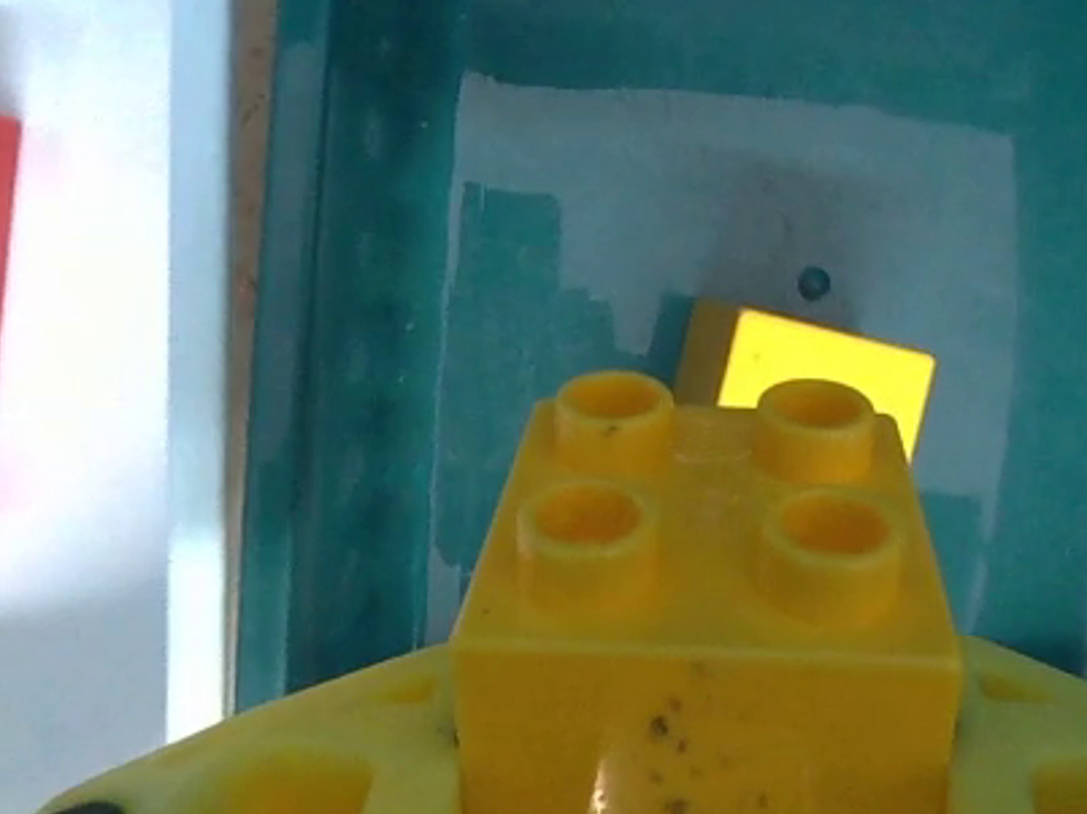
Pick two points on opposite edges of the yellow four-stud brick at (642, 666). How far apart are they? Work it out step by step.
Real size ≈ 3.0 cm
Opposite edges: (452, 666), (961, 666)
Size in pixels = 961 - 452 = 509 px
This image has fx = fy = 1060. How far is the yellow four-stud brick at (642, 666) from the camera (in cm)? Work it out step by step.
Distance from the camera = focal length * real size / size in pixels = 1060 * 3.0 / 509 = 6.2 cm
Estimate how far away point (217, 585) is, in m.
0.112
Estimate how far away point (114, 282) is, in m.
0.165
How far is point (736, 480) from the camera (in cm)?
8.0
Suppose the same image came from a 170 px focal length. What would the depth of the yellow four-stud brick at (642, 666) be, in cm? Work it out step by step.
Distance from the camera = focal length * real size / size in pixels = 170 * 3.0 / 509 = 1.0 cm
